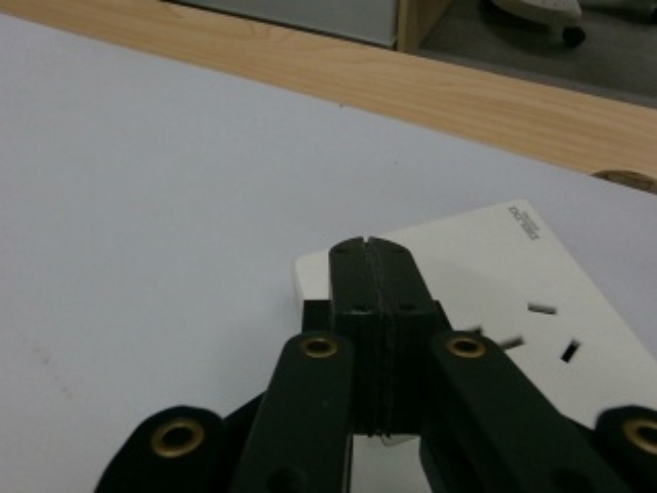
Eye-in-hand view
pixel [155, 144] z-depth: 22 cm.
sensor-to-power strip at [510, 298] distance: 13 cm.
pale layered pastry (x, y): Not in the image.
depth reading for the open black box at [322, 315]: Can't see any open black box.
